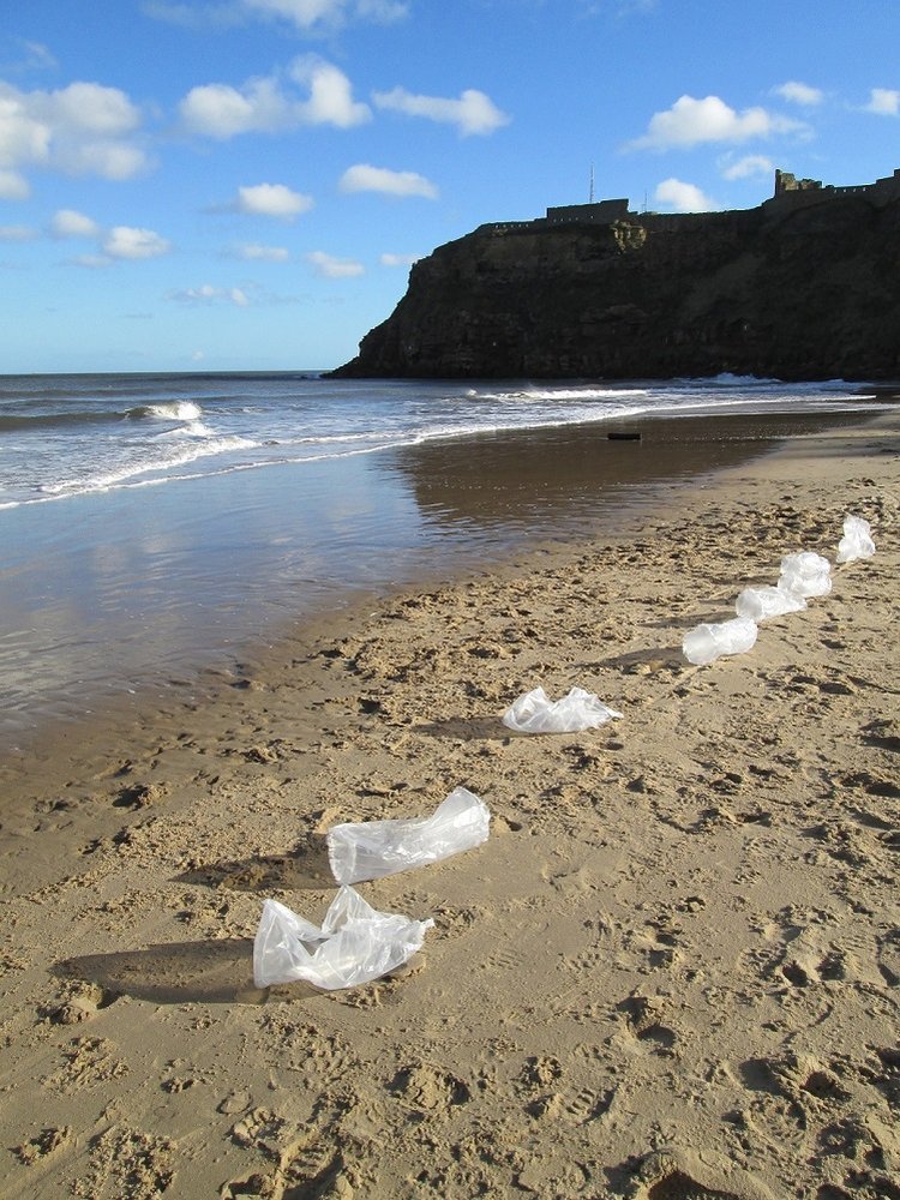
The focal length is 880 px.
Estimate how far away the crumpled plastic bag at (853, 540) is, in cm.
671.5
